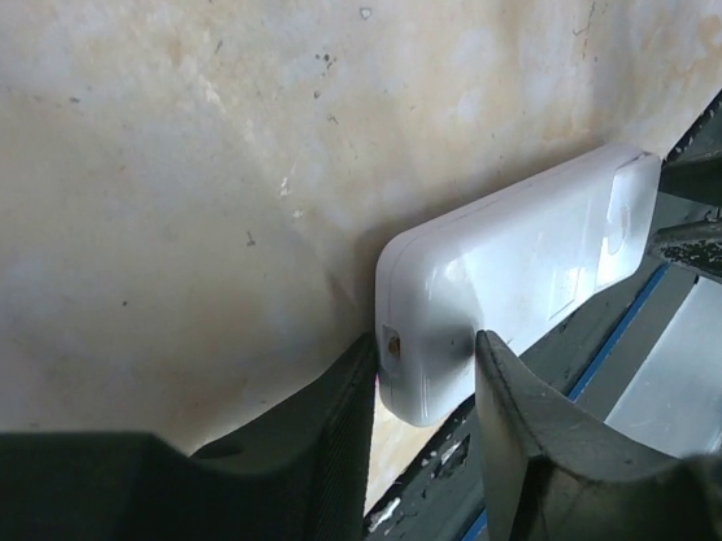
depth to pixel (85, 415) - 0.11 m.
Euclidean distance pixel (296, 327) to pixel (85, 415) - 0.05 m.
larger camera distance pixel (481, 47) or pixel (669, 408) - Pixel (669, 408).
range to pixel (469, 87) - 0.15 m.
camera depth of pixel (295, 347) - 0.14 m.
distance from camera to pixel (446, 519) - 0.22 m.
